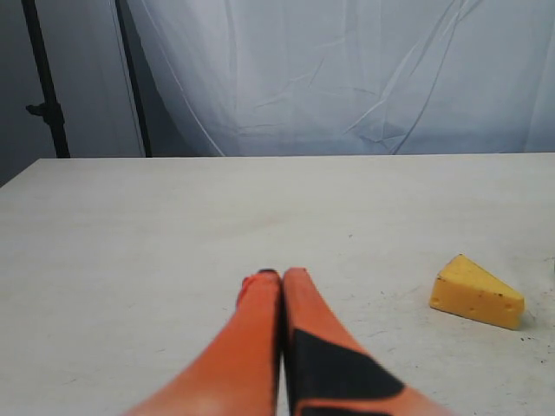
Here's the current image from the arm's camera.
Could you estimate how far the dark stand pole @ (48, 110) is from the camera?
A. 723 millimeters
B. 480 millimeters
A.
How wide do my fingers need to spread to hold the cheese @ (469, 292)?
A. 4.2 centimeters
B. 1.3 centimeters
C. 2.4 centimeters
A.
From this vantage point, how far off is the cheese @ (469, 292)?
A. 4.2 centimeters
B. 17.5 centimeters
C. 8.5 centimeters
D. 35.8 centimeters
D.
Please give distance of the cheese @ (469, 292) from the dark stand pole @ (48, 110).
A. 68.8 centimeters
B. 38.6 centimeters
A.
